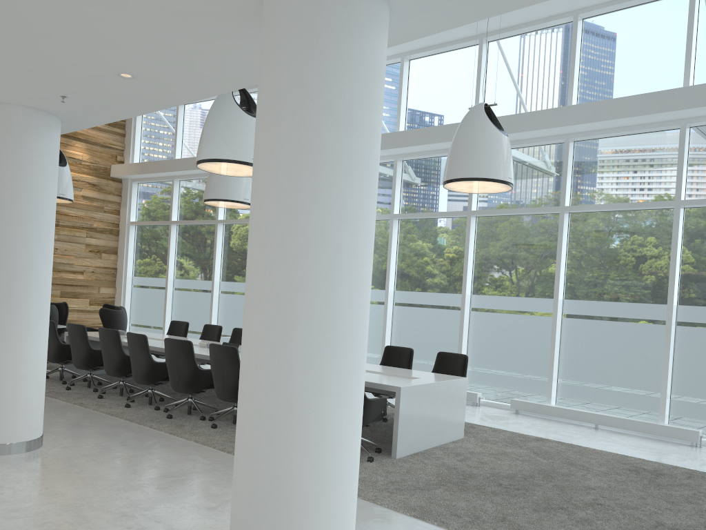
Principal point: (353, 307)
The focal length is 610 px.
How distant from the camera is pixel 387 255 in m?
11.3

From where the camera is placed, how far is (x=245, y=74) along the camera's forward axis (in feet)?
14.0

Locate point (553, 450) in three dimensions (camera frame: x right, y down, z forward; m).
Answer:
(2.30, 1.64, 6.98)

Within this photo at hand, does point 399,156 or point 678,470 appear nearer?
point 678,470

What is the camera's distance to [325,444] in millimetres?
2932

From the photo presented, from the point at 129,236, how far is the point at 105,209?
87cm

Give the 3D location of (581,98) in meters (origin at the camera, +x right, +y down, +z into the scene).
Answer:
(3.47, -3.17, 9.28)

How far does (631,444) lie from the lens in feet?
25.3

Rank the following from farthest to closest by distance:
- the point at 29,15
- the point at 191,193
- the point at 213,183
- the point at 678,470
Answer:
1. the point at 191,193
2. the point at 213,183
3. the point at 678,470
4. the point at 29,15

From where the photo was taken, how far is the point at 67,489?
4.65 metres

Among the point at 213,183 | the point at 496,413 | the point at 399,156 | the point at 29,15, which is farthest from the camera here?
the point at 399,156

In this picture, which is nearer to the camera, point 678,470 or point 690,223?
point 678,470

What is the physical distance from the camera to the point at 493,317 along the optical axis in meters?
10.1

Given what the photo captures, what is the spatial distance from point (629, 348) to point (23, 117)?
792 centimetres

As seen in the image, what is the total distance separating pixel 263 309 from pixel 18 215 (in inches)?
143

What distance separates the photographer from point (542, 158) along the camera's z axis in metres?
9.64

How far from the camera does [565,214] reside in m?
9.23

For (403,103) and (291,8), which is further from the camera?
(403,103)

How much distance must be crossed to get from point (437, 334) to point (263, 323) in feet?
26.4

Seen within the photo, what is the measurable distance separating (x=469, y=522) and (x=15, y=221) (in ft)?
15.0

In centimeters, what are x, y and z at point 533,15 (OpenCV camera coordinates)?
(279, -451, 946)

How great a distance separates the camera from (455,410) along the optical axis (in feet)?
23.4

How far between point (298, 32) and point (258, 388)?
5.58 feet
